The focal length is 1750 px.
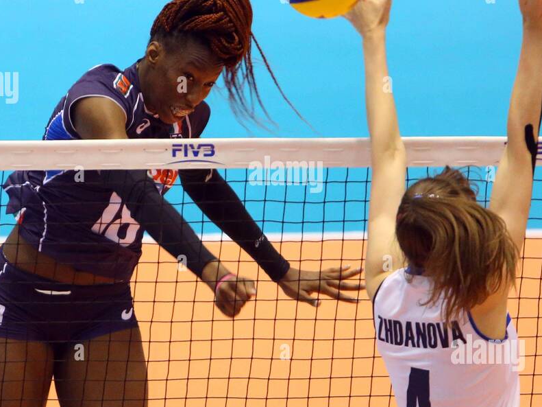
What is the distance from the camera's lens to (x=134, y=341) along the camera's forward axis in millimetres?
5765

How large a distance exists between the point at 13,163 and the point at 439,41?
39.9 feet

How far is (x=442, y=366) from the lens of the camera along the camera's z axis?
13.4 feet

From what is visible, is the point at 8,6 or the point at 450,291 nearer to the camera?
the point at 450,291

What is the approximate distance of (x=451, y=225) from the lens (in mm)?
3911

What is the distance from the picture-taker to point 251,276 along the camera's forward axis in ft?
44.6

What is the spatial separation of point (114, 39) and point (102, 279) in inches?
482

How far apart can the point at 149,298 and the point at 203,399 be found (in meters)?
2.45

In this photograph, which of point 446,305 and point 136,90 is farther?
point 136,90

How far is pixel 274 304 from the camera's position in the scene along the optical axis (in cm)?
1270

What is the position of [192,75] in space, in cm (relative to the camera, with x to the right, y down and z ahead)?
(-24, -40, 539)

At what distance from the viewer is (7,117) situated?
17.3 m

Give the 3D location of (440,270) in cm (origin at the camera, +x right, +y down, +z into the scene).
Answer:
(38, 15, 390)

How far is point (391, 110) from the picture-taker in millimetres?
4885

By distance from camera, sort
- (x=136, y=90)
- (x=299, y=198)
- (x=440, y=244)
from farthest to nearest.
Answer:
(x=299, y=198) > (x=136, y=90) > (x=440, y=244)

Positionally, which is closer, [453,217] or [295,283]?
[453,217]

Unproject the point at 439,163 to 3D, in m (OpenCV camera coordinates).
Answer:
(0.57, -0.13, 5.88)

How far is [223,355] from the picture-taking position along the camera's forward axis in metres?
11.3

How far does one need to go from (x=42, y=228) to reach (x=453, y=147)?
1423 millimetres

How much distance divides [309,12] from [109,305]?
1151 mm

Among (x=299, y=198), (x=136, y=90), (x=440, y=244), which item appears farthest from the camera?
(x=299, y=198)

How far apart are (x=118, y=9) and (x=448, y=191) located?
46.0 feet

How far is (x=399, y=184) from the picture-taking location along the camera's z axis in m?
4.71
